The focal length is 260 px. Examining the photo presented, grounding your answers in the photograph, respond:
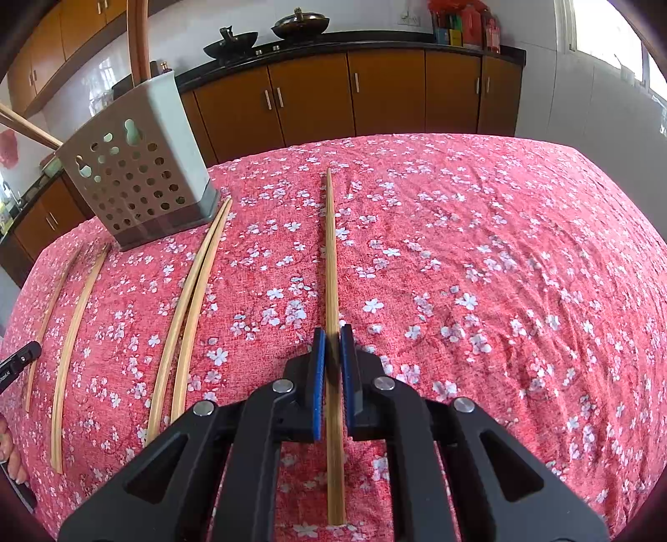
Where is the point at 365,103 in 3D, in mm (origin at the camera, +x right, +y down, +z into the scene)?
(168, -867, 1121)

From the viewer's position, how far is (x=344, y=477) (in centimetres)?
8.5

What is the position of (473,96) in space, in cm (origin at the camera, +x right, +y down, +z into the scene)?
(83.1, -103.5, 109.2)

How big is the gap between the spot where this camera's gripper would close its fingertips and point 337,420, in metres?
0.041

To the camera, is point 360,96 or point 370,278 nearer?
point 370,278

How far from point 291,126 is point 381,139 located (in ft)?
3.516

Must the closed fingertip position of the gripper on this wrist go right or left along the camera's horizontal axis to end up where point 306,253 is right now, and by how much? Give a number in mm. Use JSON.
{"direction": "left", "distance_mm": 20}

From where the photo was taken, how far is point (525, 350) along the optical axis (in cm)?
10.8

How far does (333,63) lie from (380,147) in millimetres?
1066

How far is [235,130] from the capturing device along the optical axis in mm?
1111

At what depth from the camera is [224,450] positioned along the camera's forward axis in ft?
0.198

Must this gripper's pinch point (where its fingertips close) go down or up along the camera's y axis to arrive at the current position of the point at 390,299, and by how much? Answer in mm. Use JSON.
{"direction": "up", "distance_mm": 20}

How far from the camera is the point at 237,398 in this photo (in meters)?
0.115

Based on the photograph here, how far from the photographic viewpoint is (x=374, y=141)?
11.51 inches

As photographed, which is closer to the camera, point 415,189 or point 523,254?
point 523,254

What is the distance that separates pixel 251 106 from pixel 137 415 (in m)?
1.320

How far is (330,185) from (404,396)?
198mm

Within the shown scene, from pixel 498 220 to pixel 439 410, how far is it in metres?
0.174

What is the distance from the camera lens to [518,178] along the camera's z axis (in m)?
0.222

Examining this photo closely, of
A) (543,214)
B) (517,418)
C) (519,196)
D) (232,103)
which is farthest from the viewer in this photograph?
(232,103)

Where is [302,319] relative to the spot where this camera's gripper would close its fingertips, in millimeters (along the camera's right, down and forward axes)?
(-18, -9, 13)

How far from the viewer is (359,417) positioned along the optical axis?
2.66 inches

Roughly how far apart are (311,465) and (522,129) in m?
1.996

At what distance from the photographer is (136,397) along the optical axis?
0.374 ft

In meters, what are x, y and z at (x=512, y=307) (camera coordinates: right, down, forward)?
(0.108, 0.022, 0.127)

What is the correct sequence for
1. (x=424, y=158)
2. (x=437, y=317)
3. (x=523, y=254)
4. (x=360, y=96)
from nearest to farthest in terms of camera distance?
1. (x=437, y=317)
2. (x=523, y=254)
3. (x=424, y=158)
4. (x=360, y=96)

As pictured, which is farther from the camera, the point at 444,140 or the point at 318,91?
the point at 318,91
